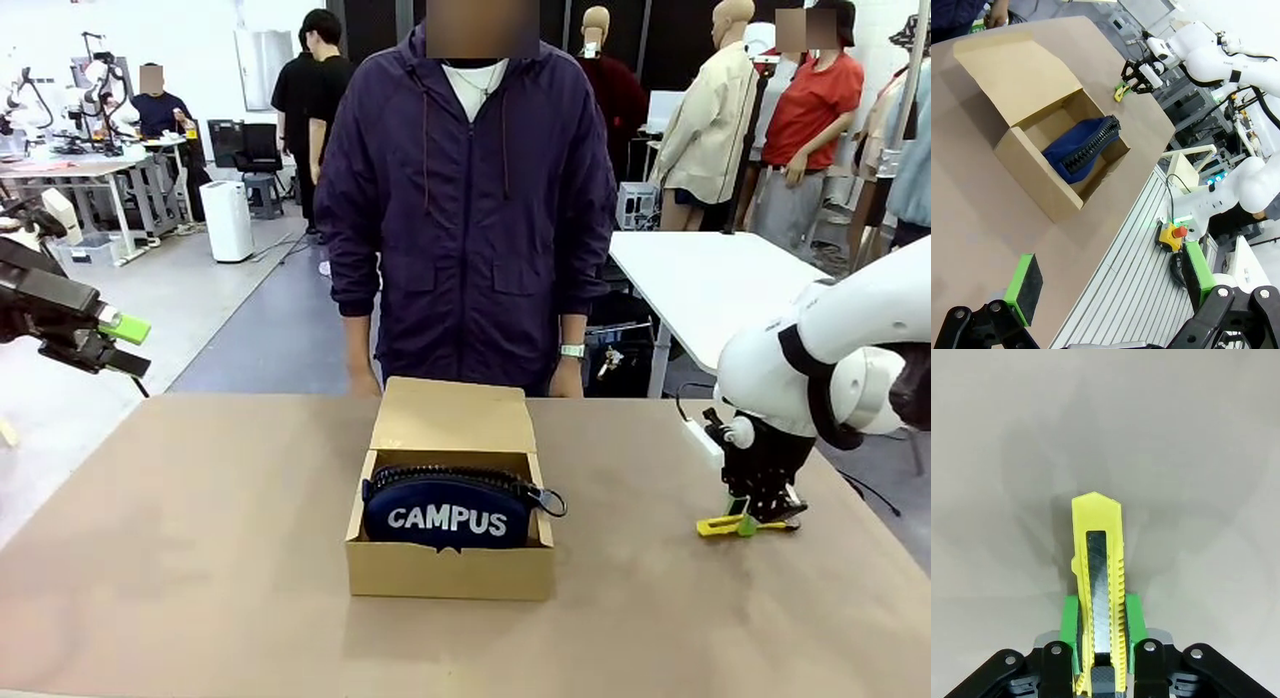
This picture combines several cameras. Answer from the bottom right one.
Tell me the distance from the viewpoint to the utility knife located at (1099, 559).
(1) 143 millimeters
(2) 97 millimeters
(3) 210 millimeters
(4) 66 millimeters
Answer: 1
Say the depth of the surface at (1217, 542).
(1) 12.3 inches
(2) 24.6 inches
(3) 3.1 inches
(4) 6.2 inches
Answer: 4
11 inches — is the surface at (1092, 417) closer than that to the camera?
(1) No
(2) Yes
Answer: 2
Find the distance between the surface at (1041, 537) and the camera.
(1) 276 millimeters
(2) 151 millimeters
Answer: 2
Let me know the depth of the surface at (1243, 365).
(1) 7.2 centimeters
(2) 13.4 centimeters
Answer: 2
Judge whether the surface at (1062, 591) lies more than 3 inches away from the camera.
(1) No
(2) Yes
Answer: 2
